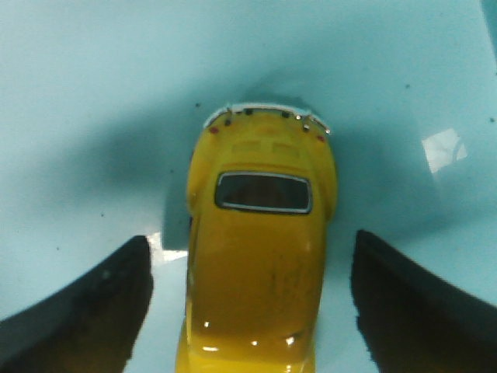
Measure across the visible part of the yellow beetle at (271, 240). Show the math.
Physical size ≈ 3.8 cm
Edge pixels: (190, 236), (325, 244)
Size in pixels = √((325 - 190)² + (244 - 236)²) = 135 px
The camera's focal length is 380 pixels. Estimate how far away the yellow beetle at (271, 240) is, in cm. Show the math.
Distance from the camera = focal length · physical size / size in pixels = 380 · 3.8 / 135 = 10.7 cm
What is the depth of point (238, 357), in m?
0.106
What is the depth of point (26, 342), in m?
0.059
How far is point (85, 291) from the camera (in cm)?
7.9
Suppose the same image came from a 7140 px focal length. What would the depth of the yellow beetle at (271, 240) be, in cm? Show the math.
Distance from the camera = focal length · physical size / size in pixels = 7140 · 3.8 / 135 = 201.0 cm
